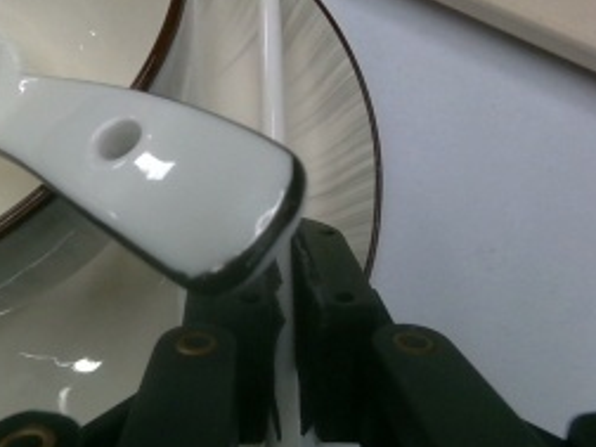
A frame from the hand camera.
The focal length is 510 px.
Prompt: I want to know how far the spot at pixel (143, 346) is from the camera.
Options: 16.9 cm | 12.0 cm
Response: 12.0 cm

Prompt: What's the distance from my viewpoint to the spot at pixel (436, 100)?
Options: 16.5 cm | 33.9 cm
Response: 16.5 cm

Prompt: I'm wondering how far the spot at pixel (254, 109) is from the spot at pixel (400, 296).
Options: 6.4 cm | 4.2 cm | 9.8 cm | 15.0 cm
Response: 6.4 cm

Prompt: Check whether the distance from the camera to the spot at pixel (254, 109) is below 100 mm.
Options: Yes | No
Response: No

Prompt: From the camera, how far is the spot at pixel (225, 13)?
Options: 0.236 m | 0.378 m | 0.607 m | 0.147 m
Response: 0.147 m

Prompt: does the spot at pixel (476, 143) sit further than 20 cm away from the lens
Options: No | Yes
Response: No

